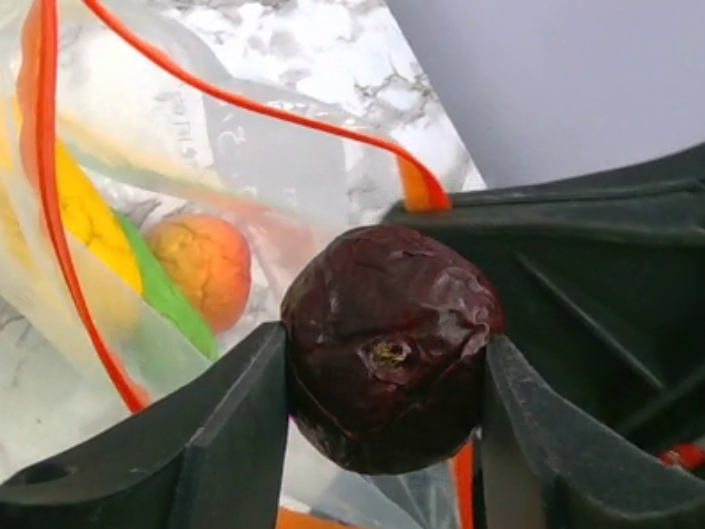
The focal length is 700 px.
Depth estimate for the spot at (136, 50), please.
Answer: about 16.6 in
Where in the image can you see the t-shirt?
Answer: The camera can't see the t-shirt from here.
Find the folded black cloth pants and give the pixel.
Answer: The camera can't see the folded black cloth pants from here.
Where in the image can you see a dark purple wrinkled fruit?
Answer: (390, 346)
